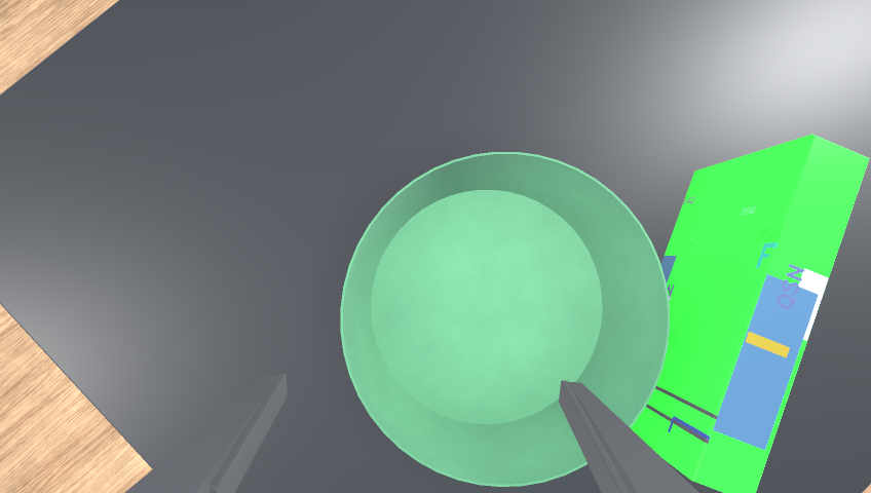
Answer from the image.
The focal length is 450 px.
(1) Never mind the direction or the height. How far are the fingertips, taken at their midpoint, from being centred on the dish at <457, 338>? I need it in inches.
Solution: 1.7
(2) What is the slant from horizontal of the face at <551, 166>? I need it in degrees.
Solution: 86
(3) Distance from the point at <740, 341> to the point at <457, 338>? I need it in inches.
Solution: 5.2
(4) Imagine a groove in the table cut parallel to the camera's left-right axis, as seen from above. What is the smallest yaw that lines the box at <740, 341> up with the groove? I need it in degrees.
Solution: 69
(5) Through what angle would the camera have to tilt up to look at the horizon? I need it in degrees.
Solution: 86
